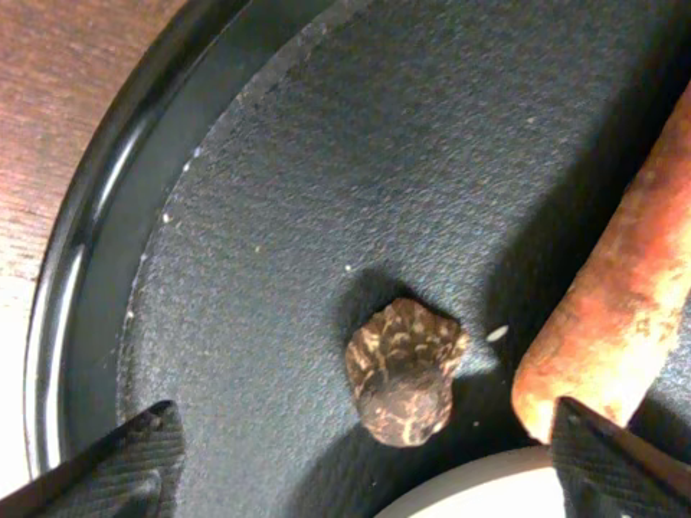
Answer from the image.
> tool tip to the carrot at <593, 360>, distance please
6.2 centimeters
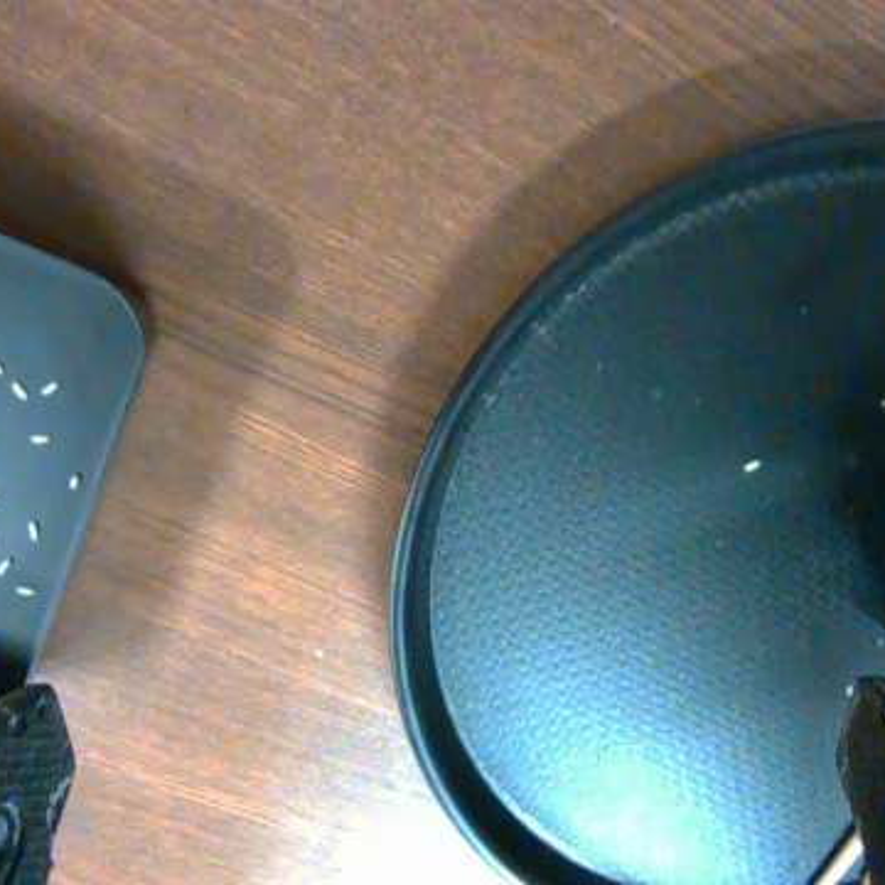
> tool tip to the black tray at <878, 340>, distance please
28.2 centimeters
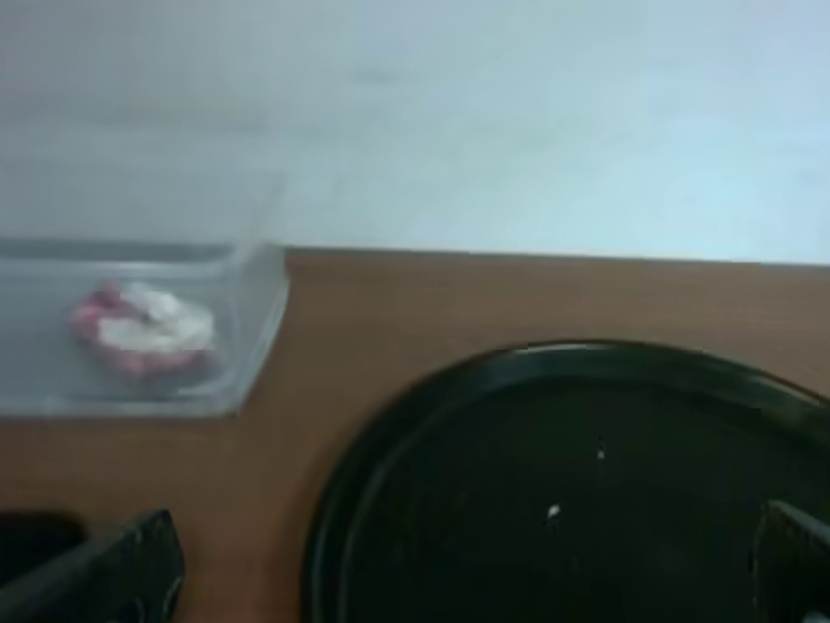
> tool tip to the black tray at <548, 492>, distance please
24.9 centimeters
